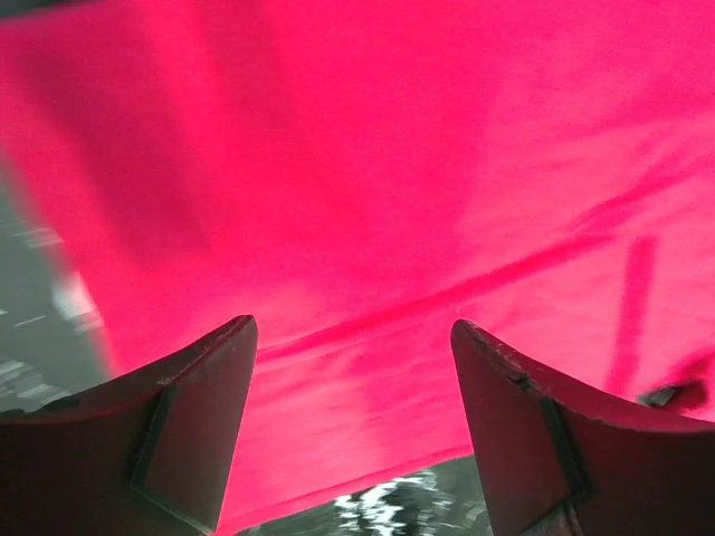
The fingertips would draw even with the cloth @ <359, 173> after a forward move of 59 mm.
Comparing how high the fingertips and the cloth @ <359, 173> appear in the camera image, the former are lower.
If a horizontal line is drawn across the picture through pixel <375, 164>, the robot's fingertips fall below it.
